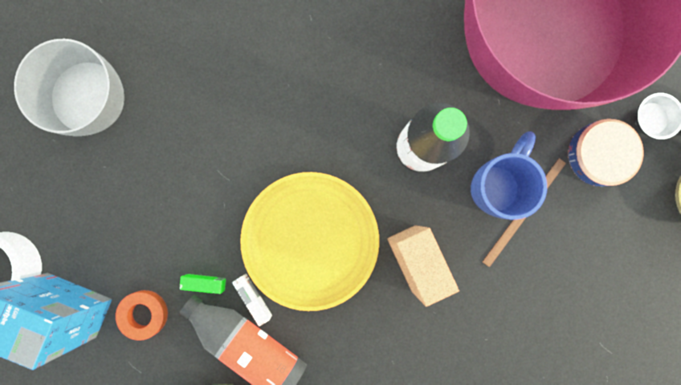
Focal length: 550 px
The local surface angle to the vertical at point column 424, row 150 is 26 deg.
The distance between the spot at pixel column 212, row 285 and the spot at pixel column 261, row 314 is 3 inches.
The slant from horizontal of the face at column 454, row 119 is 0 deg.
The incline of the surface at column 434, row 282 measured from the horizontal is 0 deg.
